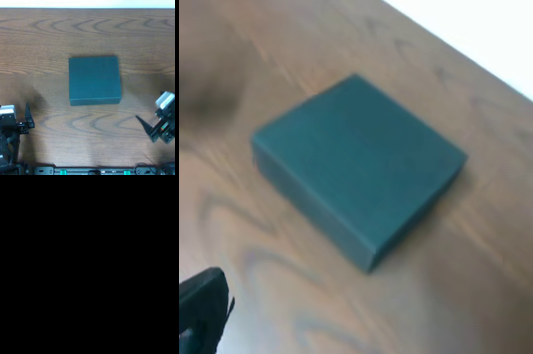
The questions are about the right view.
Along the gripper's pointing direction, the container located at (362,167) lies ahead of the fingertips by 26.4 centimeters.
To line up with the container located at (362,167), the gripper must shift left.
